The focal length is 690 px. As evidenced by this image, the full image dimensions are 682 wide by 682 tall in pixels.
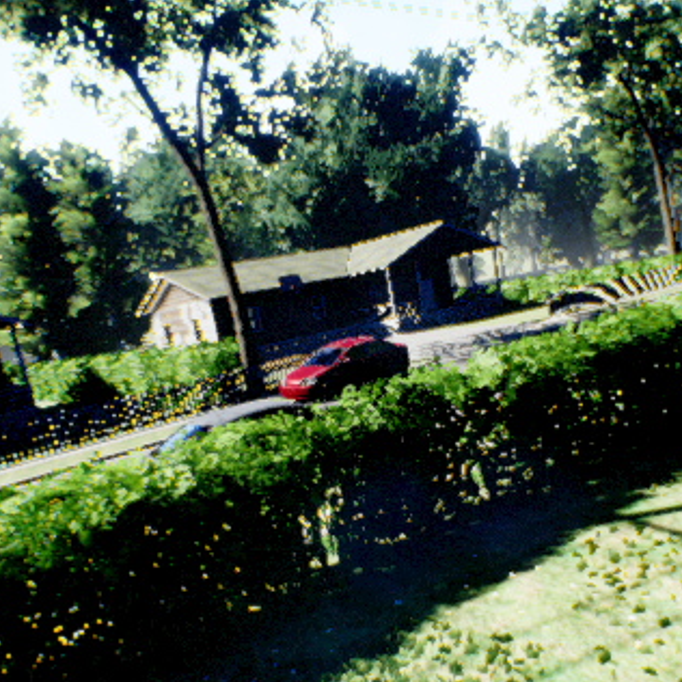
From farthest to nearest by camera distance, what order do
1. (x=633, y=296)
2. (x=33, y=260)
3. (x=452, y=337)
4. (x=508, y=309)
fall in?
1. (x=33, y=260)
2. (x=508, y=309)
3. (x=633, y=296)
4. (x=452, y=337)

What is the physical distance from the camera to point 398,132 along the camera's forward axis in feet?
213

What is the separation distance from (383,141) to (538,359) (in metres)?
59.9

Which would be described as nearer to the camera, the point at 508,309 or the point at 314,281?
the point at 314,281

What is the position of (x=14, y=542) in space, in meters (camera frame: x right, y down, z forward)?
(-2.68, 1.69, 5.77)

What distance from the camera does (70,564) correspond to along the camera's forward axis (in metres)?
5.84

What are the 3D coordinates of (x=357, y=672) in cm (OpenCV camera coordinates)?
(15, 293, 584)

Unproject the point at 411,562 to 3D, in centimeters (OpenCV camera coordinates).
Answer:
(86, 268, 806)

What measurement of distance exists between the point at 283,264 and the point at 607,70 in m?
24.4

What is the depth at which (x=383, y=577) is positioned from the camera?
7783mm

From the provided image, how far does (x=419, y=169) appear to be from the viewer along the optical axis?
191ft

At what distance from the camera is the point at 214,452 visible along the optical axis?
22.9 feet

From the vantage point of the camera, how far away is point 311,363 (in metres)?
23.6

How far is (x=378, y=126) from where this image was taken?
6495cm

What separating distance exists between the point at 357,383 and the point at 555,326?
1271 centimetres

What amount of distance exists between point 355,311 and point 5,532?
43679 mm

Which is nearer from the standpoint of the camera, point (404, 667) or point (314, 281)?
point (404, 667)

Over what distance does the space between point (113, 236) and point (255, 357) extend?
54.8m

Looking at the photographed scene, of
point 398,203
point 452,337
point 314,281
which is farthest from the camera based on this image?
point 398,203

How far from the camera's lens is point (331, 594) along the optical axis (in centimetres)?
761

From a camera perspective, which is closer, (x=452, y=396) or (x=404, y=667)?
(x=404, y=667)

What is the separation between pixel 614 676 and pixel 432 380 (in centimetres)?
492

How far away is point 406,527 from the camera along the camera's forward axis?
788 centimetres
